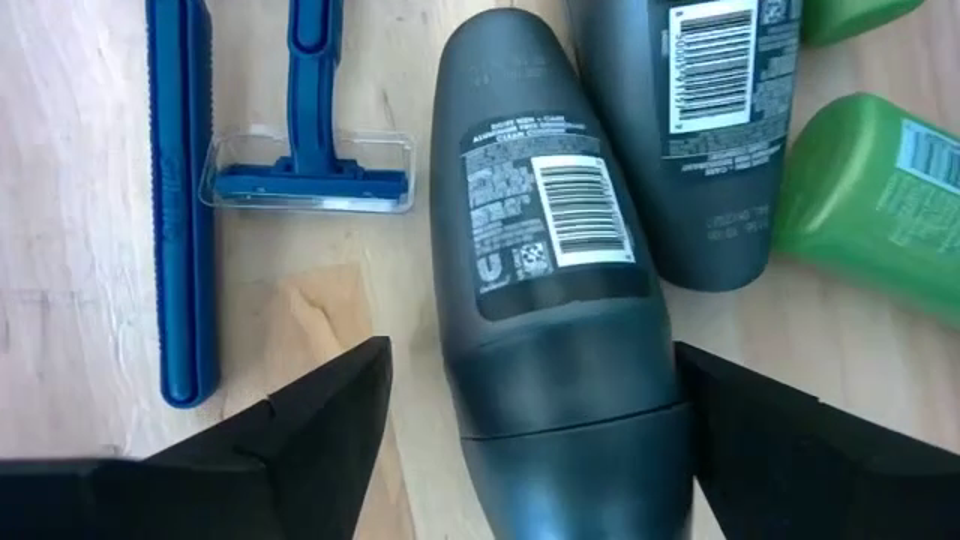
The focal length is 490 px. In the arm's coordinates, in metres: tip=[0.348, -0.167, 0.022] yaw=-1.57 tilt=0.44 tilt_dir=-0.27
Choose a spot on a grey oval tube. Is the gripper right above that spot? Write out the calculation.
Grey oval tube: at (555, 285)
Where the gripper would land: (529, 359)
Gap right in the picture ~ -0.002 m
Gap up in the picture ~ 0.015 m
Picture right, in the arm's axes = (cos(yaw), sin(yaw)) = (cos(-1.57), sin(-1.57)) = (0.001, -1.000)
Picture up, in the arm's axes = (-sin(yaw), cos(yaw)) = (1.000, 0.001)
Move = gap right * picture right + gap up * picture up = -0.002 * (0.001, -1.000) + 0.015 * (1.000, 0.001) = (0.015, 0.002) m
Target = tip + move = (0.348, -0.167) + (0.015, 0.002) = (0.363, -0.165) m
Distance to move = sqrt(0.015**2 + 0.002**2) = 0.015 m
Lined up (within 0.02 m)? 0.015 < 0.02, so yes
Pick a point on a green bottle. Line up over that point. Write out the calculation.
Green bottle: at (879, 195)
Where the gripper would land: (529, 359)
Gap right in the picture ~ 0.069 m
Gap up in the picture ~ 0.034 m
Picture right, in the arm's axes = (cos(yaw), sin(yaw)) = (cos(-1.57), sin(-1.57)) = (0.001, -1.000)
Picture up, in the arm's axes = (-sin(yaw), cos(yaw)) = (1.000, 0.001)
Move = gap right * picture right + gap up * picture up = 0.069 * (0.001, -1.000) + 0.034 * (1.000, 0.001) = (0.034, -0.069) m
Target = tip + move = (0.348, -0.167) + (0.034, -0.069) = (0.382, -0.236) m
Distance to move = sqrt(0.034**2 + (-0.069)**2) = 0.077 m
Lined up before moving (within 0.02 m)? 0.077 >= 0.02, so no
